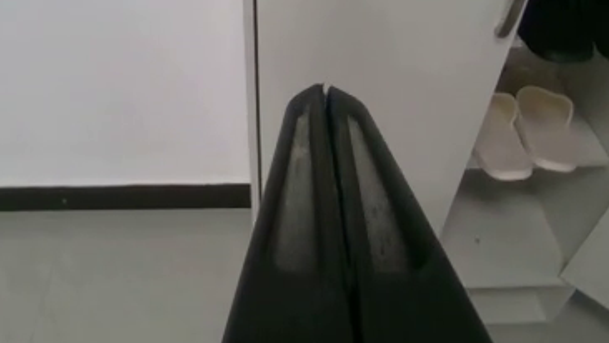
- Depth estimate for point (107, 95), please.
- 36.5 inches
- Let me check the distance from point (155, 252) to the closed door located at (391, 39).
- 29.4 inches
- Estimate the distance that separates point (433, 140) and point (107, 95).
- 22.8 inches
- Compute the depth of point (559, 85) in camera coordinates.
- 36.4 inches
